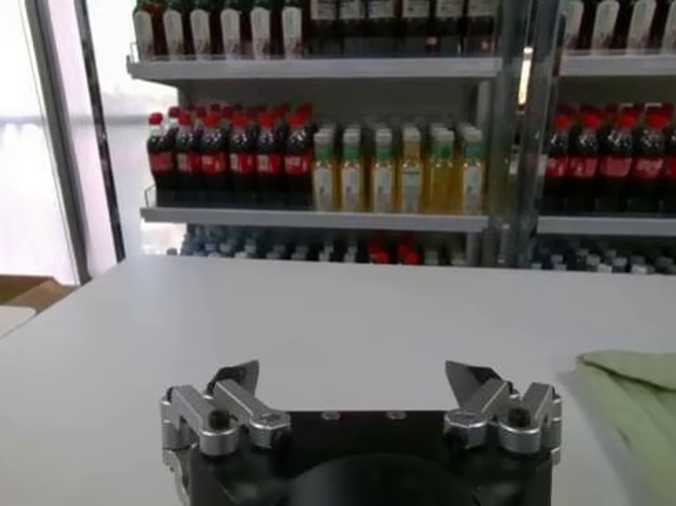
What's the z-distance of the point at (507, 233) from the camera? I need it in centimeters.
103.3
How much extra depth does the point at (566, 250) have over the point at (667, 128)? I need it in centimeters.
22.9
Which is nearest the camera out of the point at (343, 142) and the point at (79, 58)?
point at (343, 142)
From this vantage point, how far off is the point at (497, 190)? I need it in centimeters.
105.4
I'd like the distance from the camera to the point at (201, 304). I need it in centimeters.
50.9
